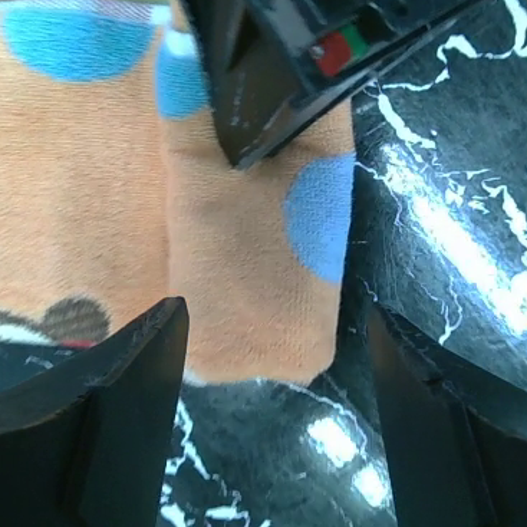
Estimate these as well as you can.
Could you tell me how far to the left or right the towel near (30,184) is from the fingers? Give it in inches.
From here, 3.4 in left.
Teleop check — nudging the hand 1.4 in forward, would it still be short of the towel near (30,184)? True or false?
True
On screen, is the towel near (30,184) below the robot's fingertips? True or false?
False.
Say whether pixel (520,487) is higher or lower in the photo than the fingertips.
In the photo, pixel (520,487) appears lower than the fingertips.
